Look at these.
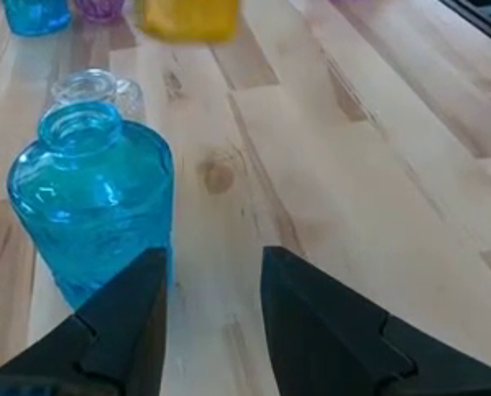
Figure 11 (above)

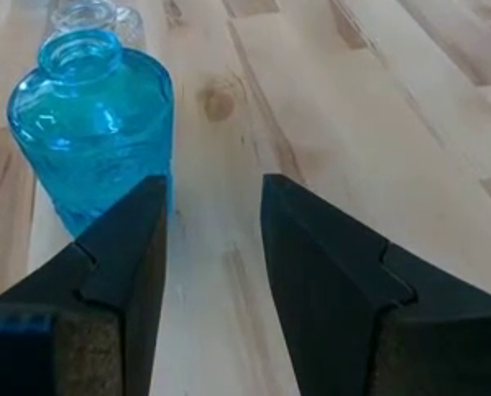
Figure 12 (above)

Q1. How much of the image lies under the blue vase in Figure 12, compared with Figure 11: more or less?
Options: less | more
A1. more

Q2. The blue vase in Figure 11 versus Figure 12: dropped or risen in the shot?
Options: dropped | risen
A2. dropped

